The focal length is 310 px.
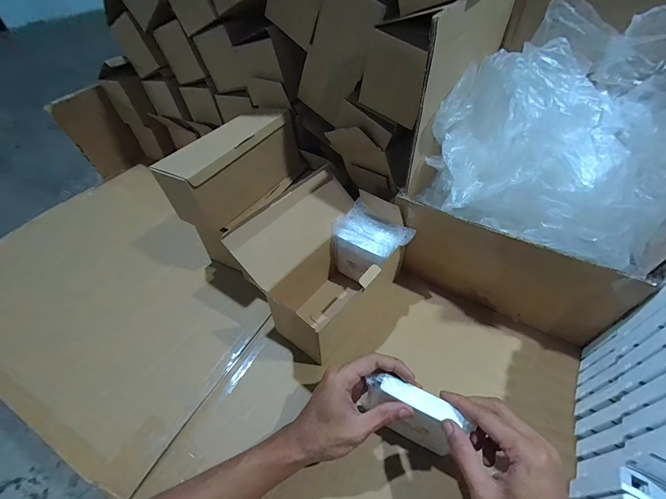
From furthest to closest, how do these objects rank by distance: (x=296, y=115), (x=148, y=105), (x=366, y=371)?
(x=148, y=105), (x=296, y=115), (x=366, y=371)

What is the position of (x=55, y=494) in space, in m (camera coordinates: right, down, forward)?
(-0.821, 0.725, 0.922)

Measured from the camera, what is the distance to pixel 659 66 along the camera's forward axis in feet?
1.343

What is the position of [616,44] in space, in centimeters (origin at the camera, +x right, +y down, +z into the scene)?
(38.2, -27.6, 41.9)

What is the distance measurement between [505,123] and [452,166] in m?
0.085

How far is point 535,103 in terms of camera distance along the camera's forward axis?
35.3cm

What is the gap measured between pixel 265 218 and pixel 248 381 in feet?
0.733

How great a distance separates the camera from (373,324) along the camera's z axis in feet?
1.557

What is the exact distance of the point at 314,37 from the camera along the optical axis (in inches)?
17.73

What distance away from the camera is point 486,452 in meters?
0.312

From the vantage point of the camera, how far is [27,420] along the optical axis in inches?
14.65

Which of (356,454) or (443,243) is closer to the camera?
(356,454)

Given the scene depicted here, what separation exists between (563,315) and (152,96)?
2.884 feet

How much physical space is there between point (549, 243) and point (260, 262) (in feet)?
1.171

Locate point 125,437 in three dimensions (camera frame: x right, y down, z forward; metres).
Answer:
(-0.251, 0.227, 0.377)

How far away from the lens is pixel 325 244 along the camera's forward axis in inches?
18.51

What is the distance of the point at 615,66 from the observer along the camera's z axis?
42.7 cm

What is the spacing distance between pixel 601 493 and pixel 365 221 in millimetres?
387

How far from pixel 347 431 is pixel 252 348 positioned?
20.1 cm

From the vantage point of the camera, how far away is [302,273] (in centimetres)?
45.9

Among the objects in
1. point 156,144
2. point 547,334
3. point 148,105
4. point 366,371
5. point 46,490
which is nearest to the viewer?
point 366,371

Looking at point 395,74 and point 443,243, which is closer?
point 395,74

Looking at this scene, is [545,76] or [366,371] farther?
[545,76]
